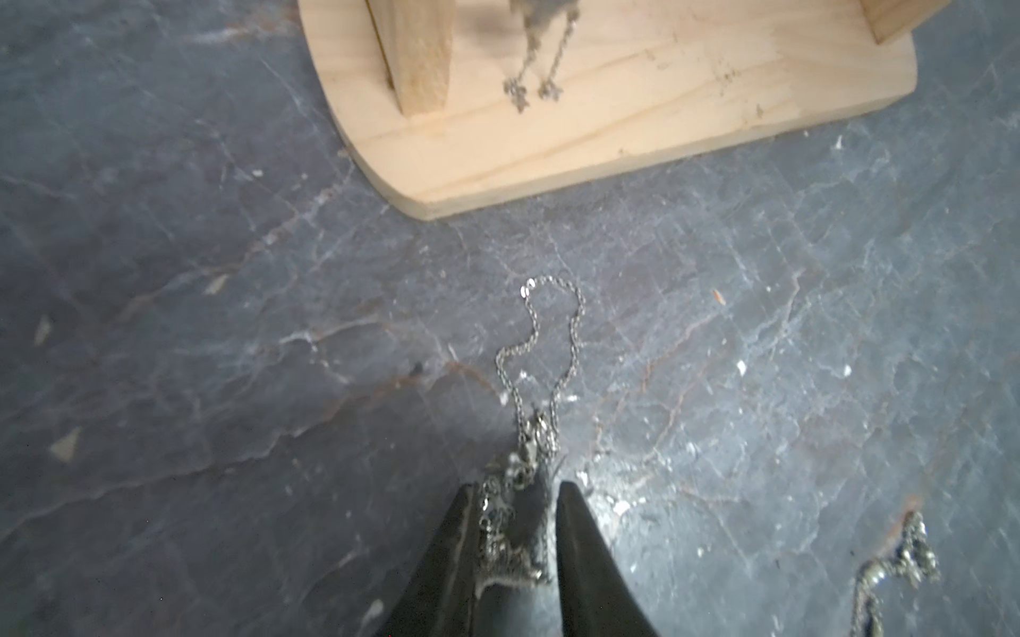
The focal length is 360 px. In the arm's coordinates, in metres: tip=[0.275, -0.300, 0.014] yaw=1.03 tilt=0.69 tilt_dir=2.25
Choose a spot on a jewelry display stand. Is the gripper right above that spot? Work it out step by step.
Jewelry display stand: at (681, 78)
Spot straight below the gripper: (509, 503)
Offset right in the image ~ 0.058 m
Offset up in the image ~ 0.128 m
Image right, in the arm's axes = (cos(yaw), sin(yaw)) = (cos(1.03), sin(1.03)) = (0.515, 0.857)
Image up, in the arm's axes = (-sin(yaw), cos(yaw)) = (-0.857, 0.515)
Move = offset right * image right + offset up * image up = 0.058 * (0.515, 0.857) + 0.128 * (-0.857, 0.515) = (-0.080, 0.116) m
New position = tip + move = (0.275, -0.300) + (-0.080, 0.116) = (0.195, -0.184) m
Distance to move = sqrt((-0.080)**2 + 0.116**2) = 0.141 m
Lined up (within 0.02 m)? 0.141 >= 0.02, so no
